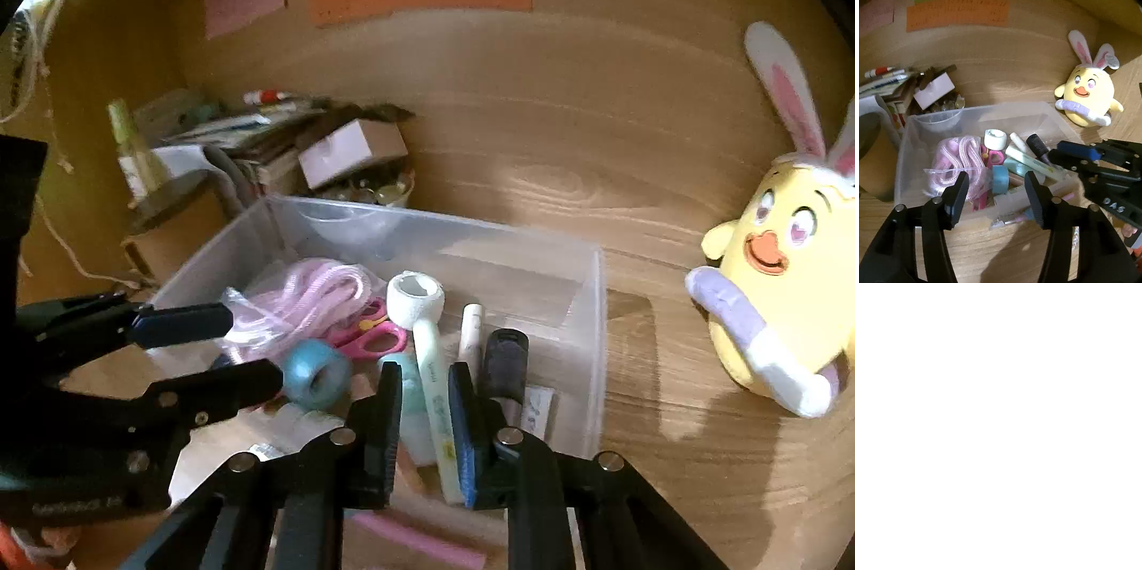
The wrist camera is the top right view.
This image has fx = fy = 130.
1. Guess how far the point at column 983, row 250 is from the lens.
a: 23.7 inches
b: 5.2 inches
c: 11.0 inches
b
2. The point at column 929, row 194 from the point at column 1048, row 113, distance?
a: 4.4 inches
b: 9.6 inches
b
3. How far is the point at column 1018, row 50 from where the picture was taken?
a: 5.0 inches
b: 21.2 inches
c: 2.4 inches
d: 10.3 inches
d
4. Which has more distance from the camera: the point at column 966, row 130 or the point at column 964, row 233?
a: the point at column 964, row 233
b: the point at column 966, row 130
b
